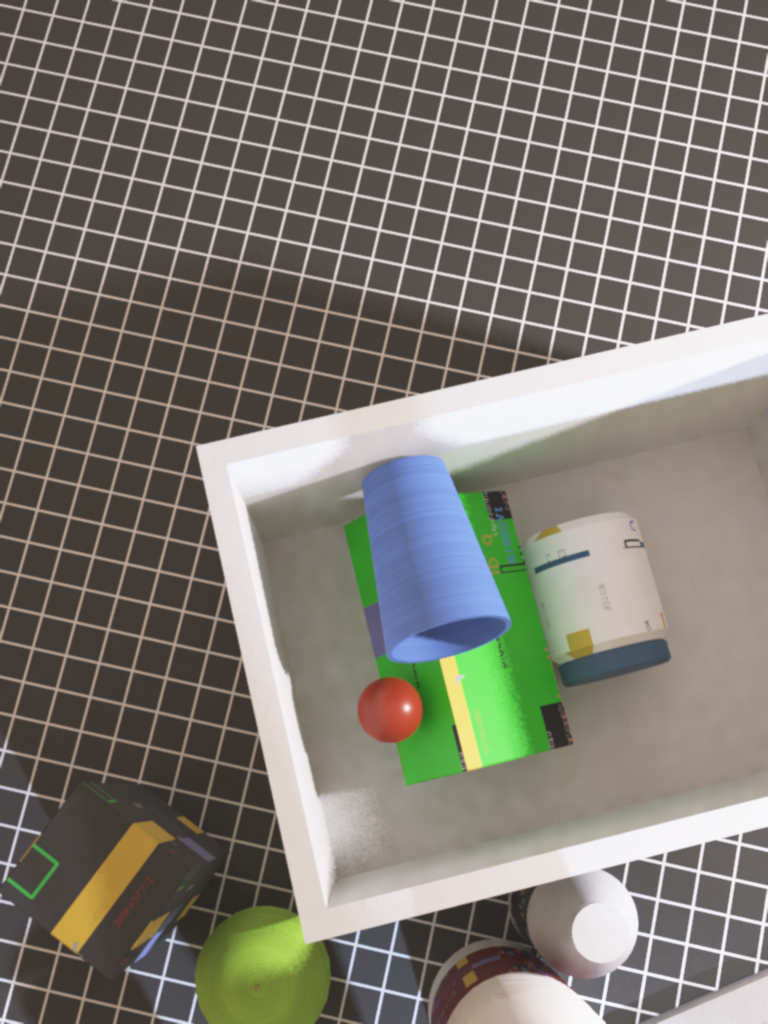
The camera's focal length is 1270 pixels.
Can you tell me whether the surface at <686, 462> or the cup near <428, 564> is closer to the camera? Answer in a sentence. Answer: I'd say the cup near <428, 564>.
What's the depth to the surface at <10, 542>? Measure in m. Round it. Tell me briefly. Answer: About 0.89 meters.
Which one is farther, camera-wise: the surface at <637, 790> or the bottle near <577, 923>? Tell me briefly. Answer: The surface at <637, 790>, by depth.
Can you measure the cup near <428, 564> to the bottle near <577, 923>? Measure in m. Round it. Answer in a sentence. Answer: I get 0.21 meters.
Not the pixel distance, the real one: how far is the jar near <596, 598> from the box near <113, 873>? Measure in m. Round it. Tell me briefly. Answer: Approximately 0.34 meters.
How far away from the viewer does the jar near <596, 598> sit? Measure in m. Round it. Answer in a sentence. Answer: The camera is 0.80 meters from the jar near <596, 598>.
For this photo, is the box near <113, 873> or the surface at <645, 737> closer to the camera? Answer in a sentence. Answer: The closer one is the box near <113, 873>.
